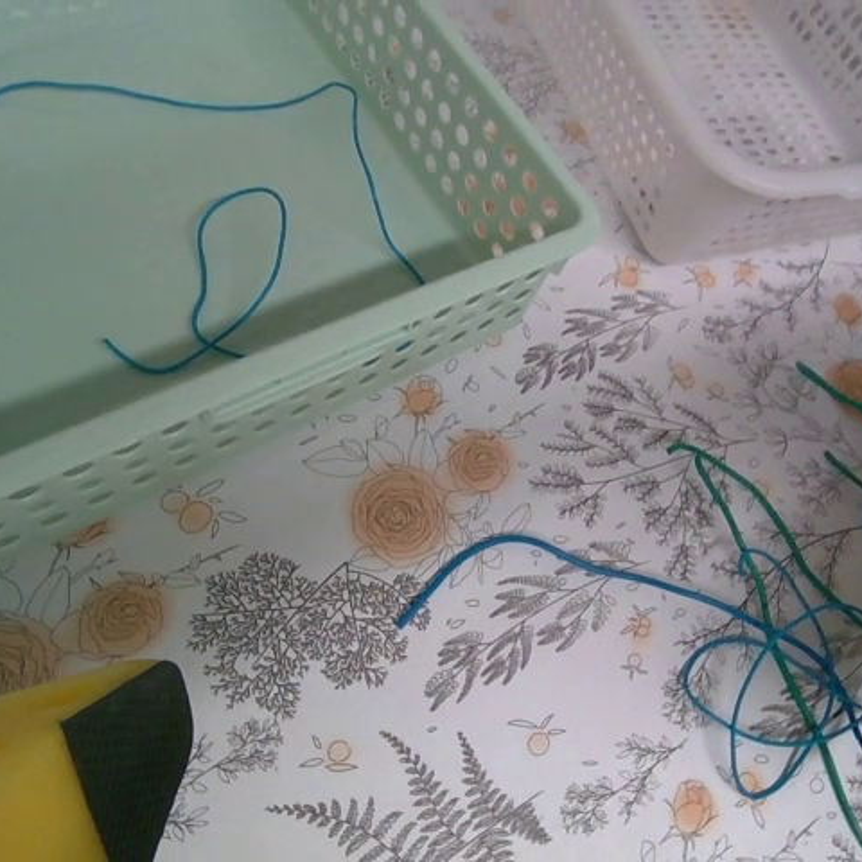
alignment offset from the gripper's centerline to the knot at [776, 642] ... 11.2 centimeters right, then 14.3 centimeters down
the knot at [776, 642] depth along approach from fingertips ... 16.5 centimeters
